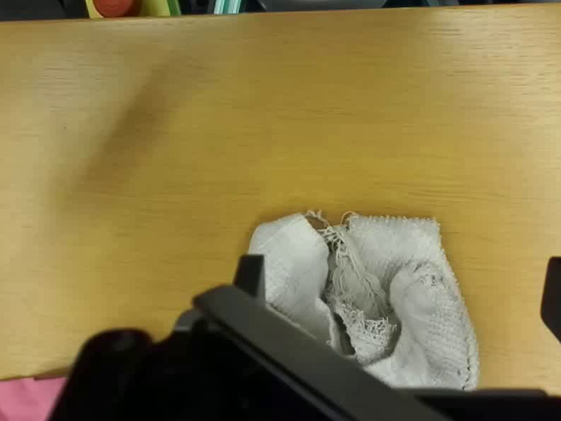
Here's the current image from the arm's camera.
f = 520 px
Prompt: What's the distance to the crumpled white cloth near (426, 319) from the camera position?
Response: 0.381 m

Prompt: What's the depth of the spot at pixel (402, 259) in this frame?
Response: 0.400 m

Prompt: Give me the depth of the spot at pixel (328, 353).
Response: 0.095 m

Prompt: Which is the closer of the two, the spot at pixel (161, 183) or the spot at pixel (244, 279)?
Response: the spot at pixel (244, 279)

